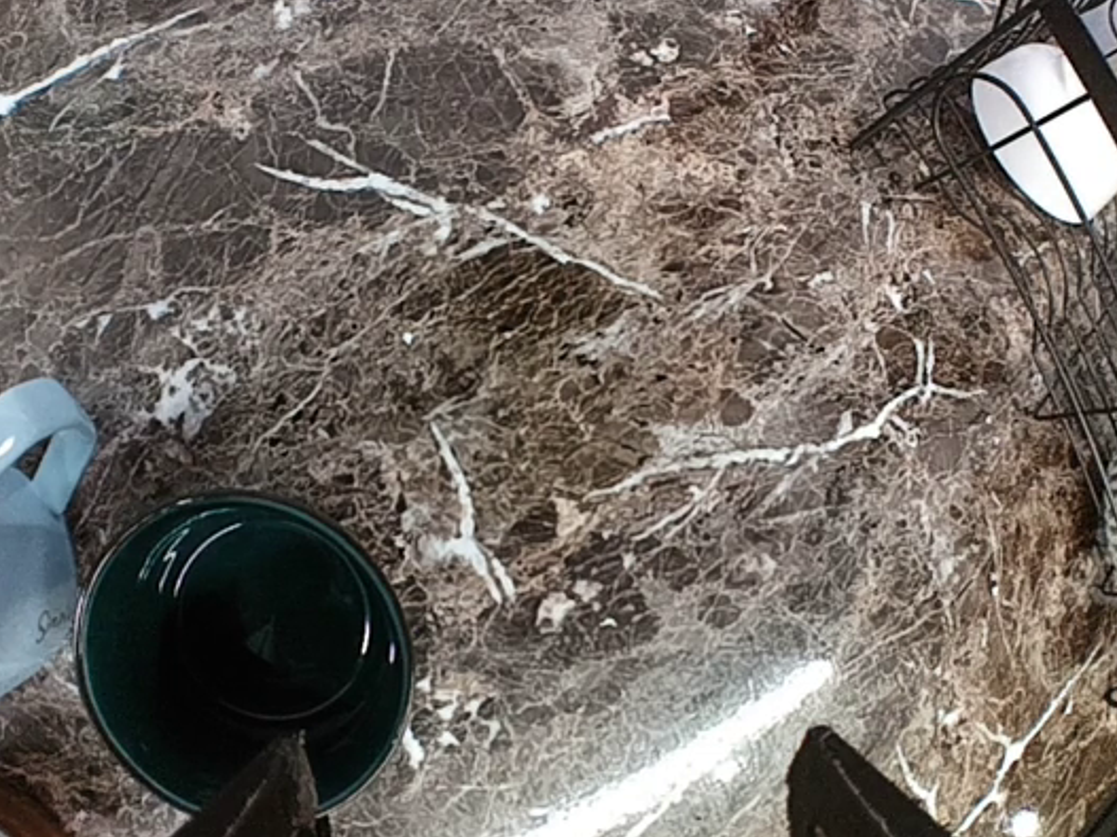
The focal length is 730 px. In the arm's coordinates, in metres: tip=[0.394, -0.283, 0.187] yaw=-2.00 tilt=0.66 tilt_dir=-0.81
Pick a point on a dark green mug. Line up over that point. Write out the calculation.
Dark green mug: pixel (238, 626)
Where the gripper would land: (424, 626)
Gap right in the picture ≈ -0.067 m
Gap up in the picture ≈ 0.000 m
Picture right, in the arm's axes = (cos(yaw), sin(yaw)) = (cos(-2.00), sin(-2.00)) = (-0.416, -0.909)
Picture up, in the arm's axes = (-sin(yaw), cos(yaw)) = (0.909, -0.416)
Move = gap right · picture right + gap up · picture up = -0.067 · (-0.416, -0.909) + 0.000 · (0.909, -0.416) = (0.028, 0.061) m
Target = tip + move = (0.394, -0.283) + (0.028, 0.061) = (0.422, -0.222) m
Distance to move = √(0.028² + 0.061²) = 0.067 m
Lined up before moving (within 0.02 m)? 0.067 ≥ 0.02, so no
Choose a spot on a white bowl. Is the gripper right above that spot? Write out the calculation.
White bowl: pixel (1037, 70)
Where the gripper would land: (424, 626)
Gap right in the picture ≈ 0.320 m
Gap up in the picture ≈ 0.266 m
Picture right, in the arm's axes = (cos(yaw), sin(yaw)) = (cos(-2.00), sin(-2.00)) = (-0.416, -0.909)
Picture up, in the arm's axes = (-sin(yaw), cos(yaw)) = (0.909, -0.416)
Move = gap right · picture right + gap up · picture up = 0.320 · (-0.416, -0.909) + 0.266 · (0.909, -0.416) = (0.109, -0.402) m
Target = tip + move = (0.394, -0.283) + (0.109, -0.402) = (0.503, -0.685) m
Distance to move = √(0.109² + (-0.402)²) = 0.417 m
Lined up (within 0.02 m)? 0.417 ≥ 0.02, so no
